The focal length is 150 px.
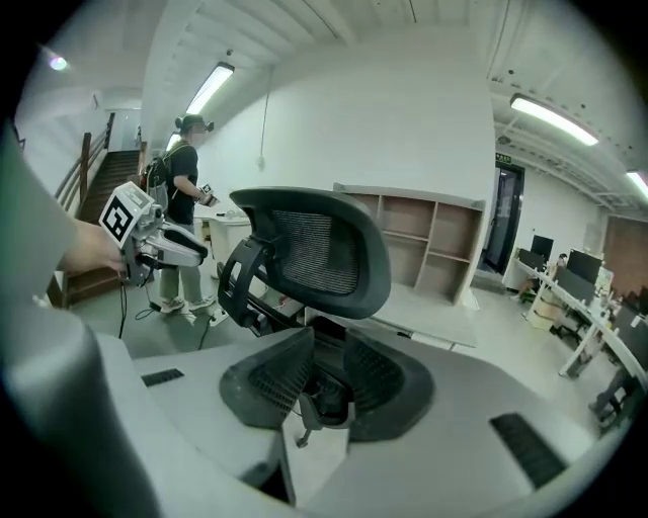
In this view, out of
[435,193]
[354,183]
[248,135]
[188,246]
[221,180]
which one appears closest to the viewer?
[188,246]

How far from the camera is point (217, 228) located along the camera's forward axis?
1284 millimetres

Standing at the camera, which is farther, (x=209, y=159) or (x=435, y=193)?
(x=209, y=159)

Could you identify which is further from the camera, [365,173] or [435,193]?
[365,173]

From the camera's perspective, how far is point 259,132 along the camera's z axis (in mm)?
1425

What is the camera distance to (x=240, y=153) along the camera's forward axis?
1.670m

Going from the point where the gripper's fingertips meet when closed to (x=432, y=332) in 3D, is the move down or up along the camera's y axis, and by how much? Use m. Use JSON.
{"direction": "down", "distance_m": 0.302}

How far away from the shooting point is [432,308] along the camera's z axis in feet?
2.411

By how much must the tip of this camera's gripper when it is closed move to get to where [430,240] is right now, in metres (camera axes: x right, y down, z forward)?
(0.593, -0.137, 0.651)

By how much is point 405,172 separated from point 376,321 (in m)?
0.912

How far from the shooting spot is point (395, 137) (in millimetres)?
810

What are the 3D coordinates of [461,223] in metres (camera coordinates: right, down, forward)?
(0.789, -0.189, 0.712)

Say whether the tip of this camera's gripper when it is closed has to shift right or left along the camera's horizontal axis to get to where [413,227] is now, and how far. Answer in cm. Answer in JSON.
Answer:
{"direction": "right", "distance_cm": 55.3}

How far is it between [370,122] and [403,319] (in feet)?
4.174

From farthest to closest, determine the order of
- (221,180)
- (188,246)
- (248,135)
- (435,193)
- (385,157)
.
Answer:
(221,180)
(248,135)
(385,157)
(435,193)
(188,246)

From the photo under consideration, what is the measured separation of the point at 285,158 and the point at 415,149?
1.163 meters

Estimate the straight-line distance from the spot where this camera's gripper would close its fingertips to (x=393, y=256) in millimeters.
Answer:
994

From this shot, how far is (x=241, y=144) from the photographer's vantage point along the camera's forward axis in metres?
1.627

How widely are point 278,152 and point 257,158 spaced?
0.373m

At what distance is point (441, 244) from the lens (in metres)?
0.804

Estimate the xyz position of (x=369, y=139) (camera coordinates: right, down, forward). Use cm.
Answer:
(30.2, -82.0, 90.5)

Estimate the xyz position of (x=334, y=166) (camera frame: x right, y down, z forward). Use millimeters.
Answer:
(67, -699, 1100)

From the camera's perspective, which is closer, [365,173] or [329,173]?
[365,173]

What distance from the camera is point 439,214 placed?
2.531 feet

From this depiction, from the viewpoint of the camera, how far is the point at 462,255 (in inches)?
29.10

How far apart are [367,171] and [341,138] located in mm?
354

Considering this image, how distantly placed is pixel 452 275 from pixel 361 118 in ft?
4.081
